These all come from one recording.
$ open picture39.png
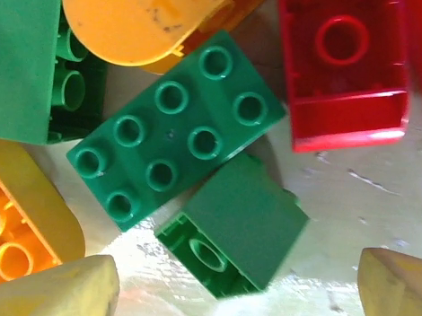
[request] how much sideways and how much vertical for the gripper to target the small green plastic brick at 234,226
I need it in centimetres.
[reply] Left 0.1 cm, up 0.7 cm.
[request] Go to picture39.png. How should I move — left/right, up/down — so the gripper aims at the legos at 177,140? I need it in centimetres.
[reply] Left 1.8 cm, up 2.7 cm.
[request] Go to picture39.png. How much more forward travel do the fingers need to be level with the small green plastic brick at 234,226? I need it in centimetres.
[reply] 0.9 cm.
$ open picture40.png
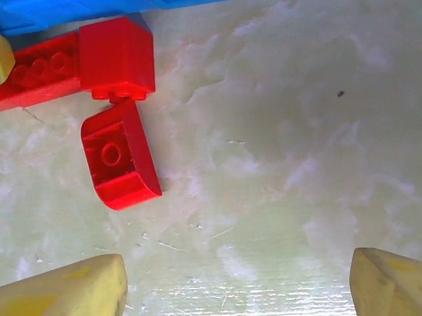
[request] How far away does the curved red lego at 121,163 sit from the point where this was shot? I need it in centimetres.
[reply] 20.2 cm.
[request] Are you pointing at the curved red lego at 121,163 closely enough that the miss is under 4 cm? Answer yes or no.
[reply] No.
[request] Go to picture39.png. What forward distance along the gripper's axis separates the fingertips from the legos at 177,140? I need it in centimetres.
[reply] 2.3 cm.
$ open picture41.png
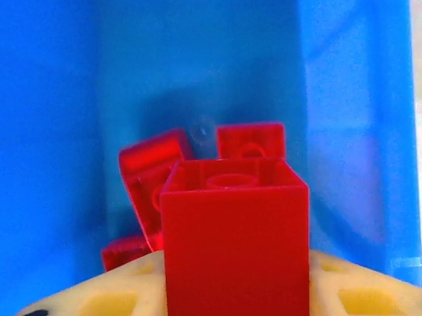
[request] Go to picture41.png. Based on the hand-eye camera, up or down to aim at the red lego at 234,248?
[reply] Up.
